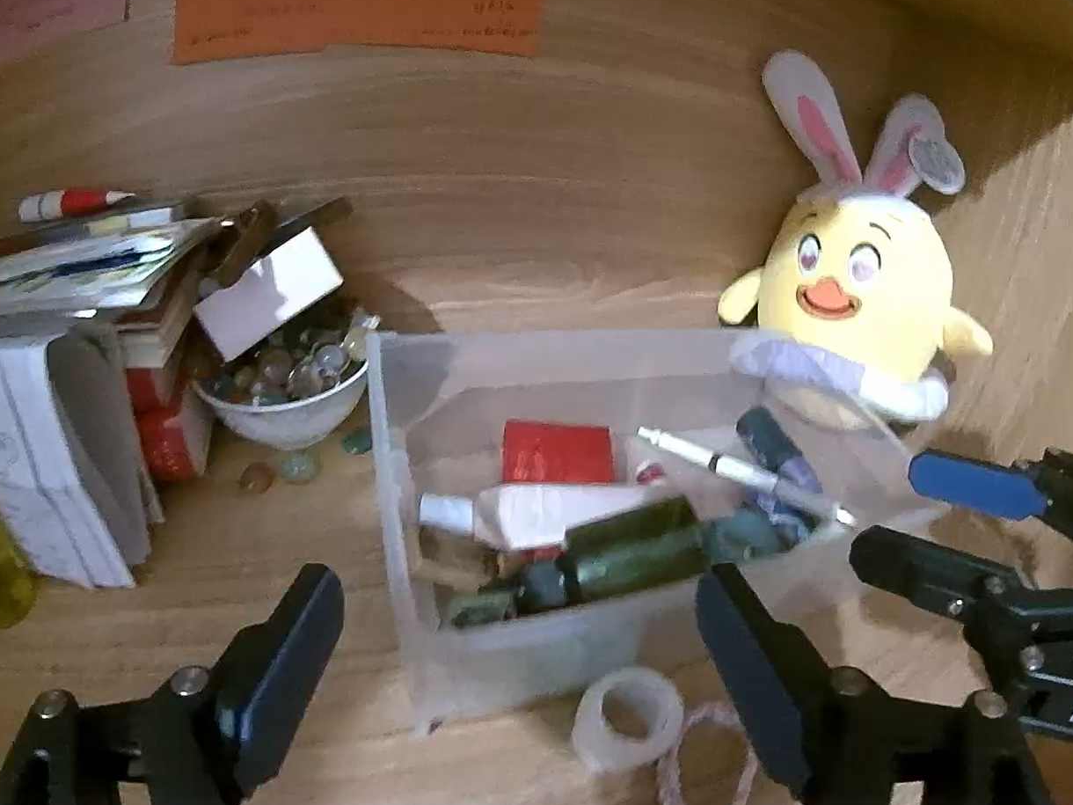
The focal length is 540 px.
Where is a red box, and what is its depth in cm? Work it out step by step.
Location: (555, 451)
Edges: (502, 451), (614, 453)
Span in pixels = sqrt((614 - 502)^2 + (453 - 451)^2) = 112 px
Real span: about 5.7 cm
Depth = focal length * real span / span in pixels = 540 * 5.7 / 112 = 27.5 cm
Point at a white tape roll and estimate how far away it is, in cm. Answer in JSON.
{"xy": [627, 716], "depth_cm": 19.5}
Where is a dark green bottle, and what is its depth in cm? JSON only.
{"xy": [634, 551], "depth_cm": 20.2}
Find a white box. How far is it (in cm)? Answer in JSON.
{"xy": [269, 289], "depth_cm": 23.6}
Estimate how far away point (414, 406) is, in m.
0.278
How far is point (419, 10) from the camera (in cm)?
23.0
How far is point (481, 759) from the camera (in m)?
0.177
